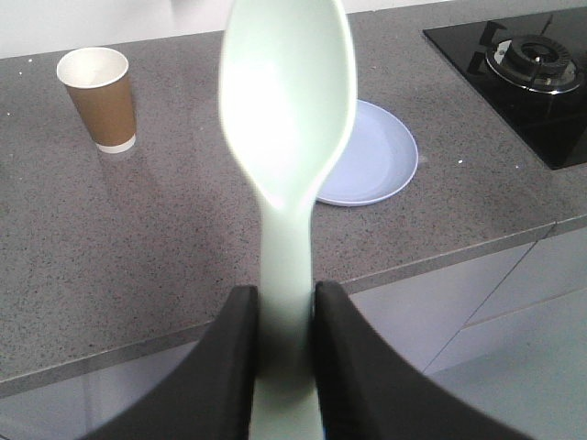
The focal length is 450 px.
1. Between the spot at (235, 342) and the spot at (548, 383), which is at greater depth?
spot at (548, 383)
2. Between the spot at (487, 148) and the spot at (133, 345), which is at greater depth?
spot at (487, 148)
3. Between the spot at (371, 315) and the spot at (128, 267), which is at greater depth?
spot at (371, 315)
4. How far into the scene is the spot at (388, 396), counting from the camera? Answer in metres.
0.070
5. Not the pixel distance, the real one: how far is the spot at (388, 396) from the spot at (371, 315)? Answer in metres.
0.652
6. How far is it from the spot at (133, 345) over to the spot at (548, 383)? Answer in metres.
1.335
